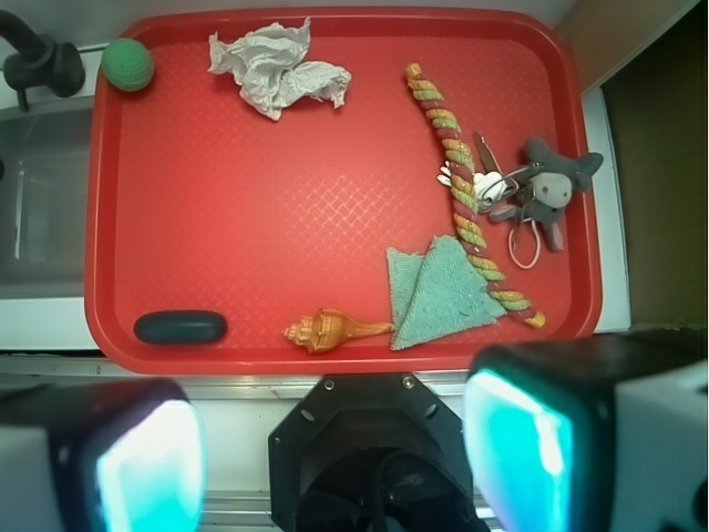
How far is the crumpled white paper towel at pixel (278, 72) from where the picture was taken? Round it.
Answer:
28 centimetres
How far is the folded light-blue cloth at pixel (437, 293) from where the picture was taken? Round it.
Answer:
27 centimetres
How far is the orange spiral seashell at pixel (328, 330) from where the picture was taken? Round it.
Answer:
25 centimetres
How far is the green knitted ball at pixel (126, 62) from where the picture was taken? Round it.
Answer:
27 centimetres
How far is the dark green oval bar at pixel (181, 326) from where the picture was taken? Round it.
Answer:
26 centimetres
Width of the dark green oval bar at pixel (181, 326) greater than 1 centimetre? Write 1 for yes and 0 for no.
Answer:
1
